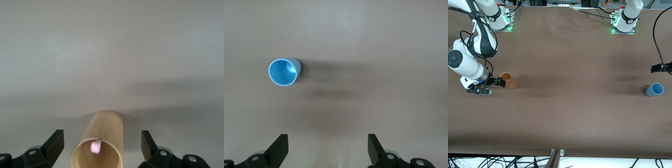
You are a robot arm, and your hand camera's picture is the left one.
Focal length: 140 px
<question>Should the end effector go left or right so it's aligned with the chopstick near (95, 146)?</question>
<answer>left</answer>
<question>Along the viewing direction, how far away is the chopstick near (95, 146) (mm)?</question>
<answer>~192 mm</answer>
